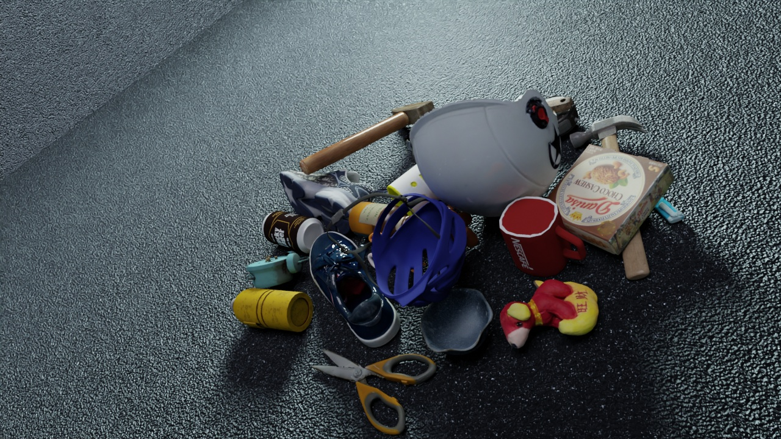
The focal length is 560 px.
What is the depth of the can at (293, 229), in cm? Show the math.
Opposite edges: (264, 219), (324, 232)
Physical size ~ 12.5 cm
Size in the image = sqrt((324 - 264)**2 + (232 - 219)**2) = 61 px
Distance = focal length * physical size / size in the image = 560 * 12.5 / 61 = 114.8 cm
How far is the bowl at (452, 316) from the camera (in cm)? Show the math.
Opposite edges: (421, 320), (491, 319)
Physical size ~ 10.4 cm
Size in the image = sqrt((491 - 421)**2 + (320 - 319)**2) = 70 px
Distance = focal length * physical size / size in the image = 560 * 10.4 / 70 = 83.2 cm
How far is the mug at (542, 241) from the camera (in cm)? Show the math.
Opposite edges: (516, 199), (559, 273)
Physical size ~ 12.8 cm
Size in the image = sqrt((559 - 516)**2 + (273 - 199)**2) = 86 px
Distance = focal length * physical size / size in the image = 560 * 12.8 / 86 = 83.3 cm
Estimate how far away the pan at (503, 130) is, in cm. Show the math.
Opposite edges: (413, 126), (572, 131)
Physical size ~ 31.3 cm
Size in the image = sqrt((572 - 413)**2 + (131 - 126)**2) = 159 px
Distance = focal length * physical size / size in the image = 560 * 31.3 / 159 = 110.2 cm
